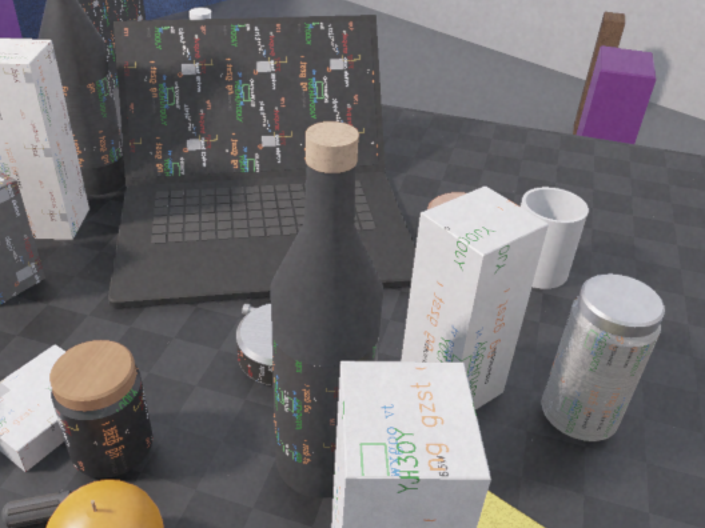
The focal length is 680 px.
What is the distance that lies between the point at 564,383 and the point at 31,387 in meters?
0.452

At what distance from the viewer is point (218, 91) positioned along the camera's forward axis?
0.881 m

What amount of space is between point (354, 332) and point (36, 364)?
0.328m

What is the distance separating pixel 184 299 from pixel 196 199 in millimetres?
184

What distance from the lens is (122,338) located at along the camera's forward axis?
0.671 m

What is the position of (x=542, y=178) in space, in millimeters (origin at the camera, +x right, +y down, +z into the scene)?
(261, -119, 954)

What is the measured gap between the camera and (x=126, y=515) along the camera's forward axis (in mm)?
447

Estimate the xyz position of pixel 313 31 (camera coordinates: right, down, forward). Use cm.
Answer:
(-5.2, -30.8, 89.8)

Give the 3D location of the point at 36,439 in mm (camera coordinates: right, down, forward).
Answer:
(-254, 141, 542)

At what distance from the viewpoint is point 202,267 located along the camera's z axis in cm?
74.5

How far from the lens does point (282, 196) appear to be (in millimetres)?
863

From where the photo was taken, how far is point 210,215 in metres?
0.823

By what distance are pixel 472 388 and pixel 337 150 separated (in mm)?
297

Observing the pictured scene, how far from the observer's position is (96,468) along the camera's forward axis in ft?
1.746

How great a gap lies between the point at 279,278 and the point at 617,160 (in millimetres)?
722

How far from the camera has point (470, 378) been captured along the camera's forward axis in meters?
0.582

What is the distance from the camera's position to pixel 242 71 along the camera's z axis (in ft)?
2.903
